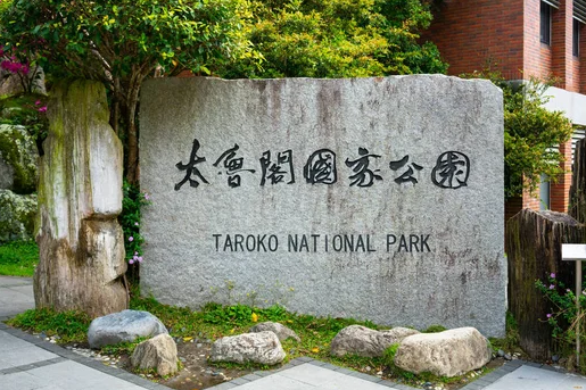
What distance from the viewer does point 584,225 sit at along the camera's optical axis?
560cm

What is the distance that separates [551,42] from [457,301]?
925 cm

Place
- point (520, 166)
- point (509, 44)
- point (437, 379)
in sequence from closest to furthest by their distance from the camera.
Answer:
point (437, 379) → point (520, 166) → point (509, 44)

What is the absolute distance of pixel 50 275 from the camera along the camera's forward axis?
6.33 m

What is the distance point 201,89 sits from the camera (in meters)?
6.84

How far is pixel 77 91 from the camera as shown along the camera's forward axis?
642cm

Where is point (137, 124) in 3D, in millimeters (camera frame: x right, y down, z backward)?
(-1887, -855, -7590)

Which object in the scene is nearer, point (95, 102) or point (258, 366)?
point (258, 366)

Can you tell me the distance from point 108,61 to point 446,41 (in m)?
8.43

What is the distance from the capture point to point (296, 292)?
6661 millimetres

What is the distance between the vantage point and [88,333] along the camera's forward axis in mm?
5829

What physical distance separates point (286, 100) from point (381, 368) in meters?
2.94

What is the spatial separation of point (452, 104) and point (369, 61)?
3539mm

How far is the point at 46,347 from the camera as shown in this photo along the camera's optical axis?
5798mm

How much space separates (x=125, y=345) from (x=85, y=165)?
6.17 ft

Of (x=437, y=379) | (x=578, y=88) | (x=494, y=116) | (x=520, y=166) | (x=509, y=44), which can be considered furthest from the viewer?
(x=578, y=88)

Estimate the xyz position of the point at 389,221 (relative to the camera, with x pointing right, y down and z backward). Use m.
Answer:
(1.00, 0.27, -6.46)

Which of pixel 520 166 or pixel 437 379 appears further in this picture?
pixel 520 166

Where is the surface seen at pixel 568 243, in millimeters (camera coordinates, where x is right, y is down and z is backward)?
(2472, 439, -5551)

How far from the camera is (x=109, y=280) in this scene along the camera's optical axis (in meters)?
6.36

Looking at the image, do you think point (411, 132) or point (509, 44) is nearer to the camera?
point (411, 132)

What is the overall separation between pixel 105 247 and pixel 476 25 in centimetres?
920

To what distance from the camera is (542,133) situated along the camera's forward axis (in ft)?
33.4
